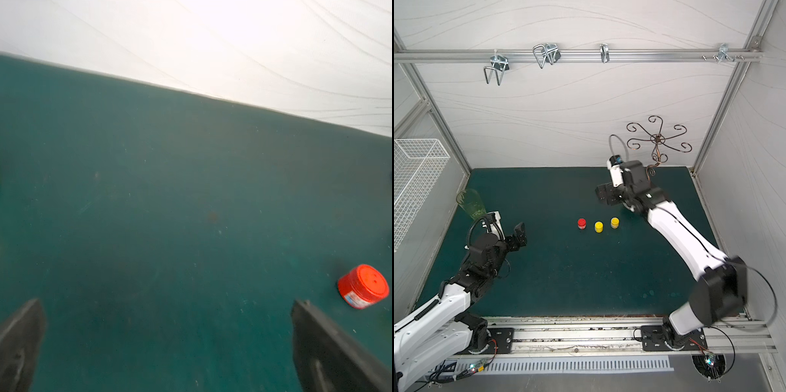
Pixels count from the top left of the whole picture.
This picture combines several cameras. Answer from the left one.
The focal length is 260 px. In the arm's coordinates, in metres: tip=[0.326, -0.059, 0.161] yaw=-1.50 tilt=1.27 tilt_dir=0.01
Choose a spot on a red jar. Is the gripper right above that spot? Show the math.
Red jar: at (363, 287)
Spot straight below the gripper: (133, 386)
Error right in the image ≈ 0.222 m
Error up in the image ≈ 0.075 m
Image right, in the arm's axes = (cos(yaw), sin(yaw)) = (cos(-1.50), sin(-1.50)) = (0.071, -0.997)
Image up, in the arm's axes = (-sin(yaw), cos(yaw)) = (0.997, 0.071)
Move = error right · image right + error up · image up = 0.222 · (0.071, -0.997) + 0.075 · (0.997, 0.071) = (0.091, -0.216) m
Goal = tip + move = (0.326, -0.059) + (0.091, -0.216) = (0.417, -0.275) m
Length of the move = √(0.091² + (-0.216)²) = 0.234 m
Lined up (within 0.02 m)? 0.234 ≥ 0.02, so no
